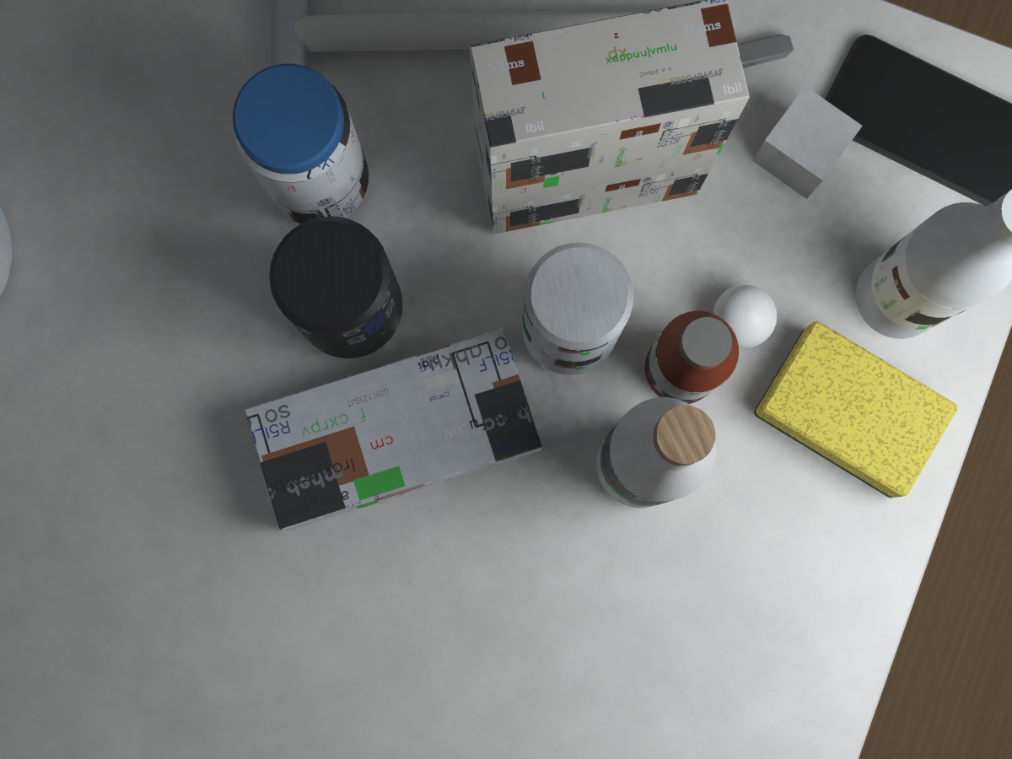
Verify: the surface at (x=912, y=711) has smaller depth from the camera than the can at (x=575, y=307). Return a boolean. False
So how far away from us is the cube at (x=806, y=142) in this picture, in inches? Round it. Roughly 35 inches
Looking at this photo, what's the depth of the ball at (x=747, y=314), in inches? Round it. Roughly 34 inches
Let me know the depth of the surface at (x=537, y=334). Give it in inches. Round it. Roughly 32 inches
